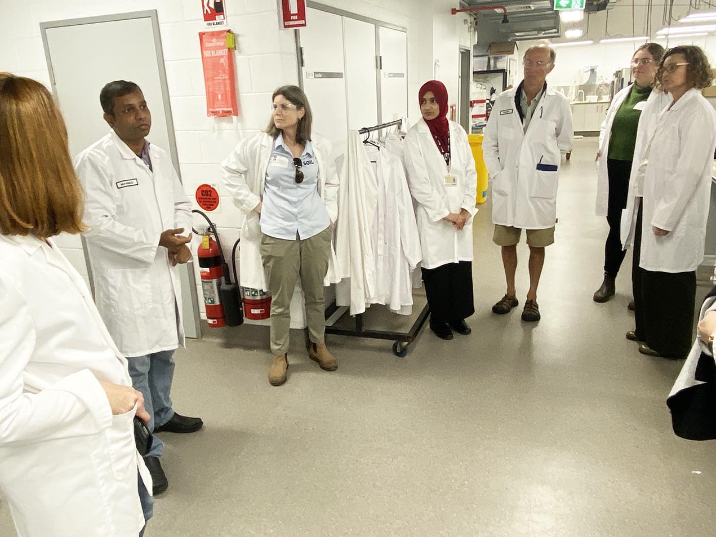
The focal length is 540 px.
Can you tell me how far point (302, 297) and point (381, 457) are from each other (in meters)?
1.31

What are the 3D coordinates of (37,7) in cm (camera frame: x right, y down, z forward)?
(-196, -160, 325)

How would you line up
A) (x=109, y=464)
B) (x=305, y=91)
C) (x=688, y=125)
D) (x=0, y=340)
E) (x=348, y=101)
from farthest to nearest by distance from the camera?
(x=348, y=101) > (x=305, y=91) > (x=688, y=125) > (x=109, y=464) > (x=0, y=340)

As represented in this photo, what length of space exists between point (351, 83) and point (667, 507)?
3.20 metres

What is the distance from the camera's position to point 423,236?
3.30 meters

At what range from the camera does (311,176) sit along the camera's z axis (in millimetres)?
2915

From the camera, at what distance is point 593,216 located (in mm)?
6736

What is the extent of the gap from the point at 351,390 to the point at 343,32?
2.45m

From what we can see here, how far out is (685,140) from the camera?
2761 mm

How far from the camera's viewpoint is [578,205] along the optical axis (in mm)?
7379

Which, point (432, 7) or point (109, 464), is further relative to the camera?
point (432, 7)

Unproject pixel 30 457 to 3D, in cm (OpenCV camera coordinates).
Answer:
(-65, 38, 106)

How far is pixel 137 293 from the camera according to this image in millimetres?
2183

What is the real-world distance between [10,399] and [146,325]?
1.29 m

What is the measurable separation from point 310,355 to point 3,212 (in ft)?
8.02

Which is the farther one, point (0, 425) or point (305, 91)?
point (305, 91)

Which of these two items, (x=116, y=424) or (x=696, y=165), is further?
(x=696, y=165)

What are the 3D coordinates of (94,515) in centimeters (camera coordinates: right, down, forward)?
(-56, 52, 112)

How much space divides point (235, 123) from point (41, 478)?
2524 millimetres

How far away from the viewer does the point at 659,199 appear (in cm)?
290

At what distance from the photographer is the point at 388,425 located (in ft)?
8.59

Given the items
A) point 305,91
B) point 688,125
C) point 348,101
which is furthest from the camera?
point 348,101

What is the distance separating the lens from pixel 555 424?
2585mm
